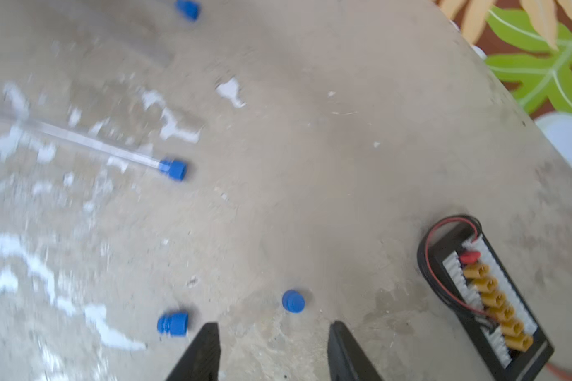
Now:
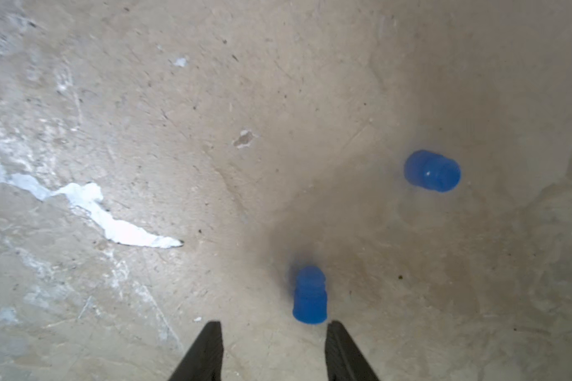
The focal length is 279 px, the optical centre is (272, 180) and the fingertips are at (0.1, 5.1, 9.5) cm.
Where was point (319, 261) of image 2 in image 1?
[232, 362]
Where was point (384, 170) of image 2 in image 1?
[270, 301]
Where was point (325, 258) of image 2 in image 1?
[236, 360]
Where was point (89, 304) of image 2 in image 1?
out of view
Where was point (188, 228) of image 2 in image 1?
[152, 336]
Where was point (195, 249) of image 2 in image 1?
[154, 351]
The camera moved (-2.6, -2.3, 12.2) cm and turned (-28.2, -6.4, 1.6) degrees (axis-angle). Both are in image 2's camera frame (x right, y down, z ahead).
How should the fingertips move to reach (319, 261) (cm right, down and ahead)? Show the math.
Same point in image 1: (232, 362)
Lens distortion: small, but non-square pixels can throw off triangulation
Depth by eye ≈ 13.7 cm
Right of the camera ≈ 2.3 cm
Down from the camera ≈ 3.7 cm
Offset = (right, down, depth) − fingertips = (2.3, 3.7, 13.7) − (0.1, 5.1, 9.5) = (2.2, -1.4, 4.2) cm
Between the fingers? no
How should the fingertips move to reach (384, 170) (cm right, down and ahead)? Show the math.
Same point in image 1: (270, 301)
Lens distortion: small
Corrected for the turn = (270, 301) rotated by (28.2, 6.4, -1.6) degrees = (302, 157)
Shift in x = 302 − 384 = -82 px
Pixels from centre = 302 − 272 = 30 px
Depth = (focal length × move right − pixels from centre × move ahead) / shift = (279 × (-2.6) − 30 × 12.2) / (-82) = (-725.4 − 366) / (-82) = -1091.4 / (-82) = 13.3 cm
Right of the camera = (x − centre x) × depth / focal length = (384 − 272) × 13.3 / 279 = 5.3 cm
Down from the camera = (y − centre y) × depth / focal length = (170 − 180) × 13.3 / 279 = -0.5 cm
Offset = (right, down, depth) − fingertips = (5.3, -0.5, 13.3) − (0.1, 5.1, 9.5) = (5.2, -5.6, 3.8) cm
Between the fingers? no
